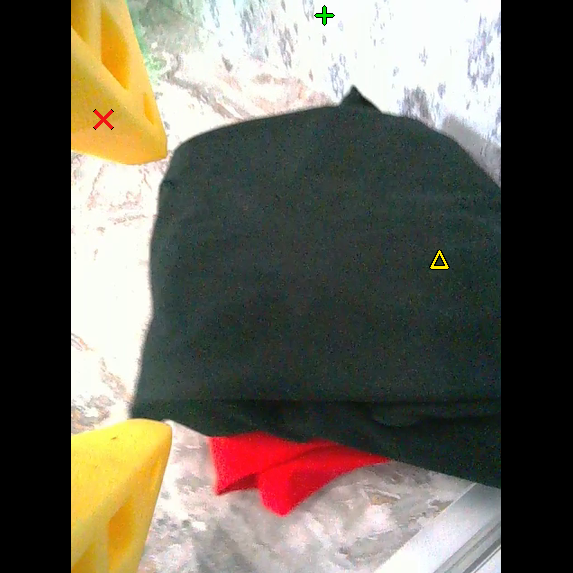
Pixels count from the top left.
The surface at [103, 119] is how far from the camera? 72 millimetres
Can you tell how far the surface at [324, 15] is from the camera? 380 millimetres
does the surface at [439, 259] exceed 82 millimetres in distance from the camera yes
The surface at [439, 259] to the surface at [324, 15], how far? 341 millimetres
